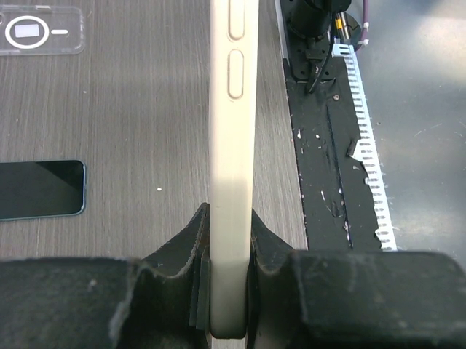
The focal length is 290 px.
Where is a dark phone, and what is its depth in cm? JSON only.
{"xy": [42, 188], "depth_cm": 34.4}
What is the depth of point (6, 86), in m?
0.377
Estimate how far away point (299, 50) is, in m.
0.445
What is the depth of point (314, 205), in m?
0.392
